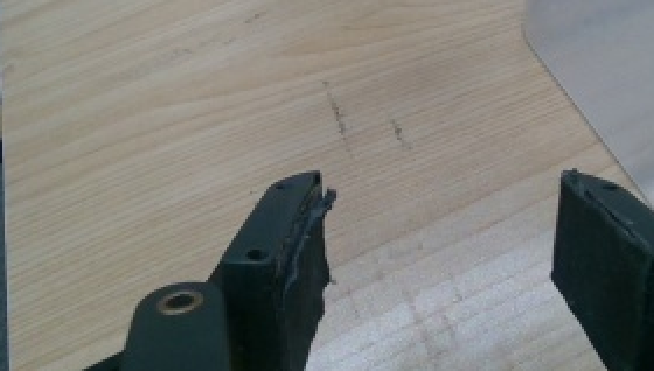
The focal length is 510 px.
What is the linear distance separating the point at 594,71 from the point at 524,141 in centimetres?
3.6

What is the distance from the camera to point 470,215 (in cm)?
18.0

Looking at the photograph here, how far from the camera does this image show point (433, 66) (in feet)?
0.70

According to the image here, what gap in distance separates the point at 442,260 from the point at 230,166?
0.10m

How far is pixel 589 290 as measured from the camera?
0.277 ft

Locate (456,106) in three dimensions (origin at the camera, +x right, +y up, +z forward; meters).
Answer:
(0.053, 0.032, 0.201)

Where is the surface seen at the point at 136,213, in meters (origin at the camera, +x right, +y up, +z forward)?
(-0.077, -0.011, 0.218)

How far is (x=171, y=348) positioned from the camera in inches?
2.48

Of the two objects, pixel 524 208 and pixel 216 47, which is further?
pixel 216 47

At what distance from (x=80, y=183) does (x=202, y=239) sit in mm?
68

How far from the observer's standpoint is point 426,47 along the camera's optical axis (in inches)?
8.57

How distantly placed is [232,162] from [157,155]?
0.04m

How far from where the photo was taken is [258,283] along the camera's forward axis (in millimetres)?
74

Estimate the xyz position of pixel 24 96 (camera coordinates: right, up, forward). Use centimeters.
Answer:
(-14.7, 4.4, 26.4)

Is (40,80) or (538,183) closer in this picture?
(538,183)

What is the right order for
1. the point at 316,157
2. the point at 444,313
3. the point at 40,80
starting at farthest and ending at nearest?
the point at 40,80 > the point at 316,157 > the point at 444,313

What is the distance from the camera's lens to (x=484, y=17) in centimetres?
21.7

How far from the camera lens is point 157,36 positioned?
26.2cm

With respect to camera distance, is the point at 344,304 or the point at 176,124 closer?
the point at 344,304

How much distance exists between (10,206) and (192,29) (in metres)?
0.11

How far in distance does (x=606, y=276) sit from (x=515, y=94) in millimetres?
132

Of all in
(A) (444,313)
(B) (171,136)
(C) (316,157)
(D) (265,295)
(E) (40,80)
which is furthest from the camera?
(E) (40,80)

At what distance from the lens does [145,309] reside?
7.1 centimetres
